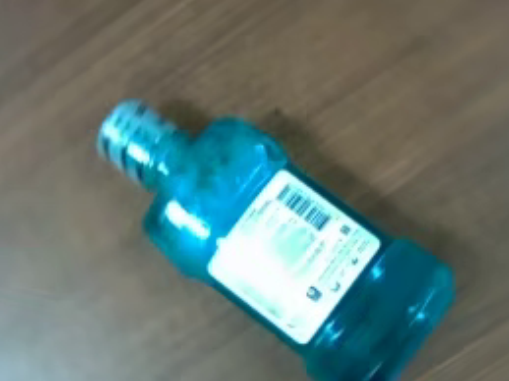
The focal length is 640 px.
Question: How long is the mouthwash bottle at its longest point?
Answer: about 176 mm

Question: 90 mm of clearance, enough for the mouthwash bottle?
Answer: yes

